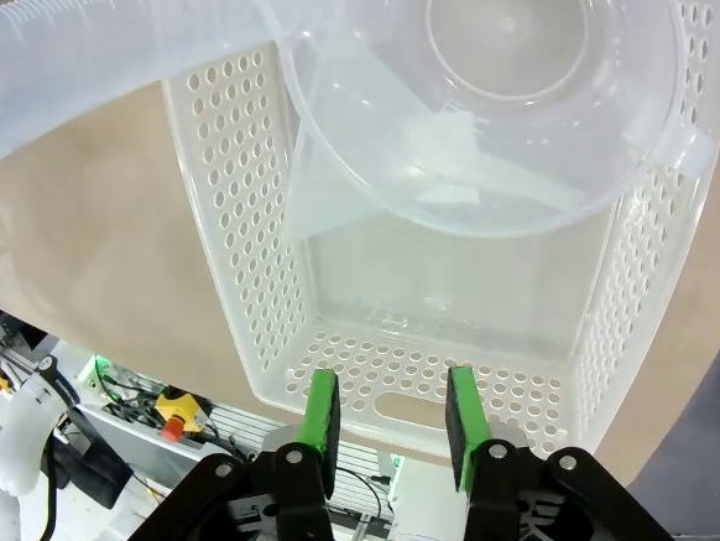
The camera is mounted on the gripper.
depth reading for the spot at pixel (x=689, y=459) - 141.9 cm
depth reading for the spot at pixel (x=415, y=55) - 20.6 cm
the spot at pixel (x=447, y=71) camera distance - 20.5 cm
